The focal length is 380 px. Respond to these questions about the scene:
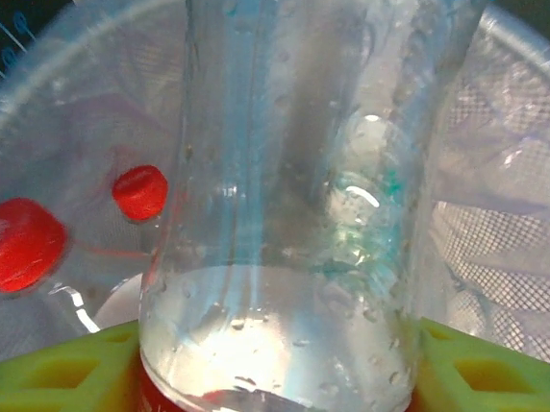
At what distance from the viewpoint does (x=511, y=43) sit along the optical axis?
0.157 m

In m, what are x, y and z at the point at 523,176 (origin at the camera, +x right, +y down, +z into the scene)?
(0.119, -0.014, 0.180)

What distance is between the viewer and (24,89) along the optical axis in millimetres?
151

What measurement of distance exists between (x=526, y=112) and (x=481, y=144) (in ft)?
0.099

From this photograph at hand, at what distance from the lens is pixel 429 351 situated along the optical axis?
7.3cm

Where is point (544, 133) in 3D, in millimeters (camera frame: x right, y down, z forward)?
(115, -31, 161)

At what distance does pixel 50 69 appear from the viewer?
0.158 meters

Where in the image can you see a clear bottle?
(286,210)

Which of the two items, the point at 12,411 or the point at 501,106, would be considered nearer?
the point at 12,411

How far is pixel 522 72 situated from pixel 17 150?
0.217 meters

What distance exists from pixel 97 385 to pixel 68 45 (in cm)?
15.4

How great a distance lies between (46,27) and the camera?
36.8 cm

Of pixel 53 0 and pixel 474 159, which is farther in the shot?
pixel 53 0

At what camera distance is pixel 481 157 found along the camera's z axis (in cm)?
19.6

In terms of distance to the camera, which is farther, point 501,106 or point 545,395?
point 501,106

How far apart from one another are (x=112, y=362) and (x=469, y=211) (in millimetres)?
209

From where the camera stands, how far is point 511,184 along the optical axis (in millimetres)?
189

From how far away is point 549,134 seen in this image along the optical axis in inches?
6.24
